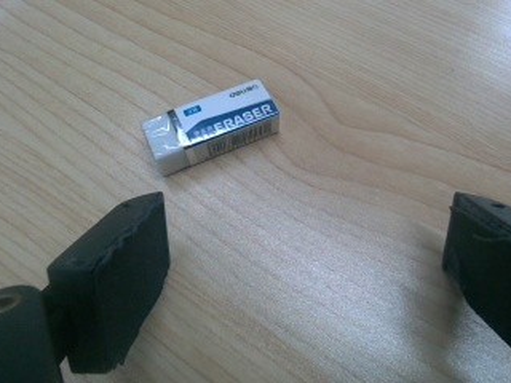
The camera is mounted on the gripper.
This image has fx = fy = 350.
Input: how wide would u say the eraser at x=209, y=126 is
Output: Approximately 1.9 cm
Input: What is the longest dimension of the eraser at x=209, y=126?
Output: Approximately 4.3 cm
